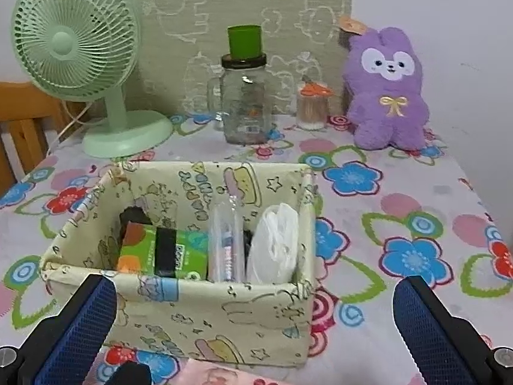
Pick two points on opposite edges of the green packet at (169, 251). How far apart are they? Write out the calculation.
Physical span ≈ 7.2 cm
Edge pixels: (121, 246), (207, 255)
Span in the image = √((207 − 121)² + (255 − 246)²) = 86 px
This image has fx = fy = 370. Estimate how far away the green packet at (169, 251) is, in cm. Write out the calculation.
Depth = focal length × physical span ÷ span in the image = 370 × 7.2 ÷ 86 = 31.0 cm
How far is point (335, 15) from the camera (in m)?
0.61
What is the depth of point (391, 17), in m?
0.60
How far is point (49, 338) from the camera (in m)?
0.07
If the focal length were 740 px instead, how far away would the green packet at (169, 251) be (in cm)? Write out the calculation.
Depth = focal length × physical span ÷ span in the image = 740 × 7.2 ÷ 86 = 62.0 cm
